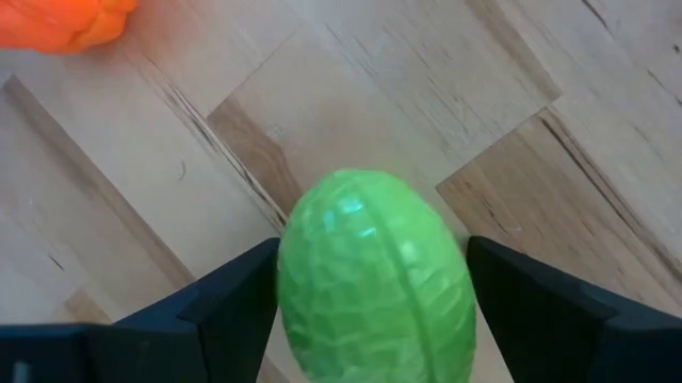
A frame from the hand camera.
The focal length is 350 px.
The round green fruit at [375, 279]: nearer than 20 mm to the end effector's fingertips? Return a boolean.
false
